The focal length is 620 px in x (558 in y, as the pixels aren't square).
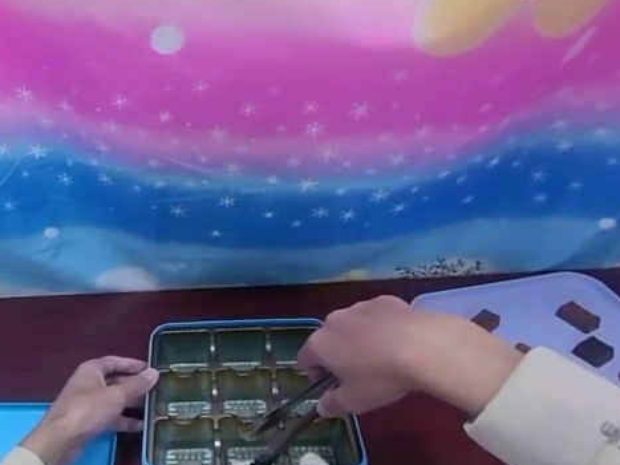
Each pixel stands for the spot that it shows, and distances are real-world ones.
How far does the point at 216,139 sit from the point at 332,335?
0.225 meters

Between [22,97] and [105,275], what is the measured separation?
0.270 meters

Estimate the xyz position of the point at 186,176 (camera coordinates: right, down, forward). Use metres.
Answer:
(-0.119, -0.061, 0.601)

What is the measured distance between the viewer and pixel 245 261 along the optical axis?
0.727m

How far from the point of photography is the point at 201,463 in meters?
0.576

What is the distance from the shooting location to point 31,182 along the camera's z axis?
24.60 inches

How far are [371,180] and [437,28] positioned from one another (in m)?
0.181

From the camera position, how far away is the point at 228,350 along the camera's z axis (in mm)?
652

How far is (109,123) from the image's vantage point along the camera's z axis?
1.814 feet

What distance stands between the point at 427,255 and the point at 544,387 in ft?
1.464

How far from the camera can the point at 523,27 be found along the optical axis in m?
0.526

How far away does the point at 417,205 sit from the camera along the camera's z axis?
0.697 m

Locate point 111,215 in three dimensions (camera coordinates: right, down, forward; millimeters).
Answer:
(-214, -20, 657)

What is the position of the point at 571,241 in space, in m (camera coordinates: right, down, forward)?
(0.291, 0.009, 0.821)

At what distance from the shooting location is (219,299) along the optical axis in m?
0.802

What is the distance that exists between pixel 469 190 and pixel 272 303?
10.84 inches

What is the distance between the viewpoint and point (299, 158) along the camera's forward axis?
59.6 cm
